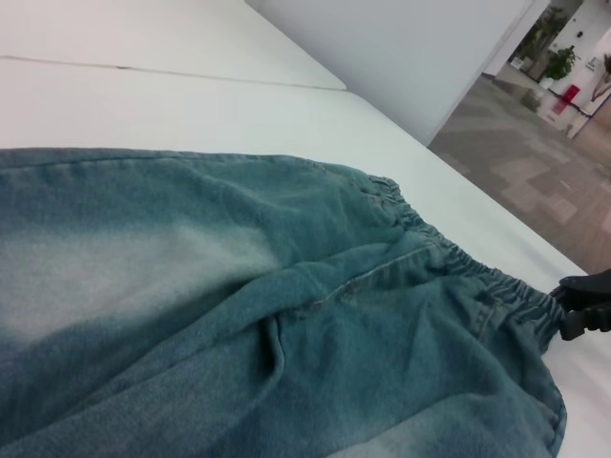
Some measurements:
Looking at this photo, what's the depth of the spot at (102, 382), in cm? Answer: 25.3 centimetres.
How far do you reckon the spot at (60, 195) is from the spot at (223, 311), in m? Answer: 0.128 metres.
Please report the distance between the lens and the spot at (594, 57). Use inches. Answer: 229.7 inches.
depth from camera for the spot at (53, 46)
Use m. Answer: 0.494 metres.
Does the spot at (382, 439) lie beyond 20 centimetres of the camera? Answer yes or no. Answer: Yes.
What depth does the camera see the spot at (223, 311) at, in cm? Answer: 29.5 centimetres.
